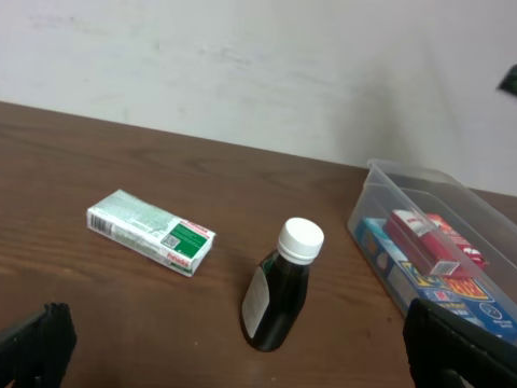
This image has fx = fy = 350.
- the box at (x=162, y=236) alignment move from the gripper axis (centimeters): 6.5 to the left / 11.1 down
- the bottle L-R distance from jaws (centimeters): 3.5 to the right
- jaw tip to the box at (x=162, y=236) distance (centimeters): 24.7
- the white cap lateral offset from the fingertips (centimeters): 4.9 to the right
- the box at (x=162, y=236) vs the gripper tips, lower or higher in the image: higher
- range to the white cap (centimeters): 24.3
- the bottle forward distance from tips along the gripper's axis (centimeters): 13.0
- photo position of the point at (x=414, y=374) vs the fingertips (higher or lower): lower
